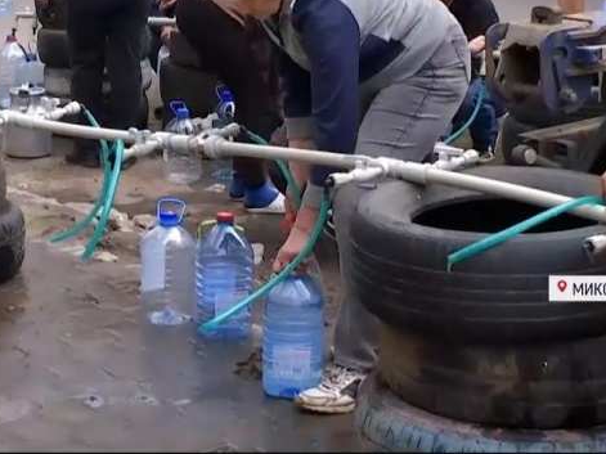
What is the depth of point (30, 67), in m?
9.602
